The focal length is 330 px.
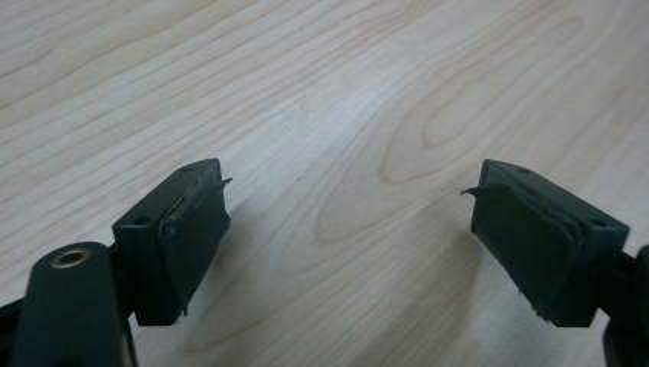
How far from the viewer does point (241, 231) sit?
0.349ft

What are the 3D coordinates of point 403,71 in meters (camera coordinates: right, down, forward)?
(0.032, -0.046, 0.135)

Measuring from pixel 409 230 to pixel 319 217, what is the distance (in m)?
0.030

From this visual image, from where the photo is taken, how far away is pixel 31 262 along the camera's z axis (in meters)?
0.101

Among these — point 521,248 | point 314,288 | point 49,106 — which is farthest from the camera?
point 49,106

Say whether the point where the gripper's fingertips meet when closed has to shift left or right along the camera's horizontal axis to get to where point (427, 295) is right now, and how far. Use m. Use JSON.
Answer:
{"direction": "right", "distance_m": 0.021}

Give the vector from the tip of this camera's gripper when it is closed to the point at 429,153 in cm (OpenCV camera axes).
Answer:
(2.8, -1.3, 0.7)

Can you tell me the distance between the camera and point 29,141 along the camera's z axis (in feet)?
0.386

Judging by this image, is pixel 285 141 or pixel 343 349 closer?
pixel 343 349

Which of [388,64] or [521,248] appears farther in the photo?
[388,64]

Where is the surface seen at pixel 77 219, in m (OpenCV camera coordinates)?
(-0.080, 0.012, 0.107)

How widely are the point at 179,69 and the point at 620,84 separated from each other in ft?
0.589

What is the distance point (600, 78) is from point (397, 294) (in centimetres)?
12.6

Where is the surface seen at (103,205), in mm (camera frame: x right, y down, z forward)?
(-73, 7, 109)

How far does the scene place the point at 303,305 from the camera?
0.321 ft

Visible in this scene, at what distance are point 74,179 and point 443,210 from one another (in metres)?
0.125

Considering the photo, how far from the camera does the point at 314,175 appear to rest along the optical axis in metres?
0.114

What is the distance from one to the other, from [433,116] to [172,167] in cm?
9.7

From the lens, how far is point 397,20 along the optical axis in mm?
147

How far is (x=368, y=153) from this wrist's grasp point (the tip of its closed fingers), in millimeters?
15

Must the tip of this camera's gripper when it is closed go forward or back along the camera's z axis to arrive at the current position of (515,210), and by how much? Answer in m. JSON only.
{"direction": "back", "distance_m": 0.032}

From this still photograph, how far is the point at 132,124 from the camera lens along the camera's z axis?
0.399 feet

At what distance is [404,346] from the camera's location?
0.309 feet

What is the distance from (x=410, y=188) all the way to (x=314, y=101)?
49mm

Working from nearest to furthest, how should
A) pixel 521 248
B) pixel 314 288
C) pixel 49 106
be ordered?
pixel 521 248 → pixel 314 288 → pixel 49 106

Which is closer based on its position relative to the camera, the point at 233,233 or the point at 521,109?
the point at 233,233

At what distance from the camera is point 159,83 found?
13.0 centimetres
